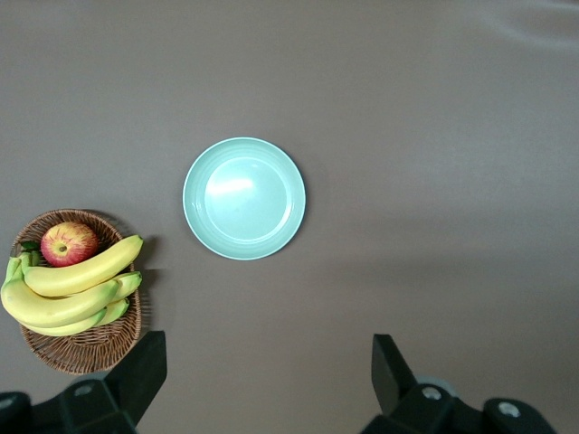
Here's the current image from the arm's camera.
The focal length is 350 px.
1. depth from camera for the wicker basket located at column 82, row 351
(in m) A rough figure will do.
0.60m.
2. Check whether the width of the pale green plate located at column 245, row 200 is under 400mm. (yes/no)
Yes.
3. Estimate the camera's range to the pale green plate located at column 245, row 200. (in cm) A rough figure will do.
58cm.
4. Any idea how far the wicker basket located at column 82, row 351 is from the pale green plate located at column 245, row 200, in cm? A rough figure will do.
38cm.
